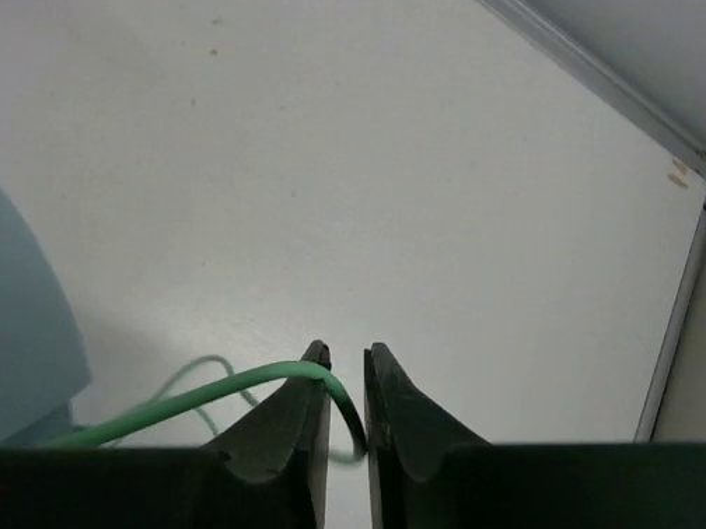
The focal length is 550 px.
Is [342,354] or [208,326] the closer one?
[208,326]

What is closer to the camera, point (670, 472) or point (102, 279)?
point (670, 472)

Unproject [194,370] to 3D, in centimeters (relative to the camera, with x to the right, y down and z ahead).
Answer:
(-12.0, 8.0, 41.4)

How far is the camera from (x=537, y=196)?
1.785 ft

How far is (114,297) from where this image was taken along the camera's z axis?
1.313ft

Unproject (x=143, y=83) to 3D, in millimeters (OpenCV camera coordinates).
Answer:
(-162, -140, 425)

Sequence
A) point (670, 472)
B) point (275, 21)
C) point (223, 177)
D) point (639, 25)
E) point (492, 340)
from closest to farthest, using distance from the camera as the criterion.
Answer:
point (670, 472), point (223, 177), point (275, 21), point (492, 340), point (639, 25)

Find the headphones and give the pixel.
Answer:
(201, 400)

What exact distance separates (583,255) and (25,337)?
495 mm

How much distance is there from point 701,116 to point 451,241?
1.226 feet

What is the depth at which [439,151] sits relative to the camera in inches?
20.09

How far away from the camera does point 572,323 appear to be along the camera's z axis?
1.777 feet

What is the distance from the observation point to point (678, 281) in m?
0.601

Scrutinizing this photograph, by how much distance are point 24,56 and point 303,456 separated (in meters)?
0.435

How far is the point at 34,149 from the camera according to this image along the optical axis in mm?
393

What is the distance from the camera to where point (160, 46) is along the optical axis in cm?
43.3

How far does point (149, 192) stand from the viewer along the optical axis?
0.417m

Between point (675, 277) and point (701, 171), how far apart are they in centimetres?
14.5
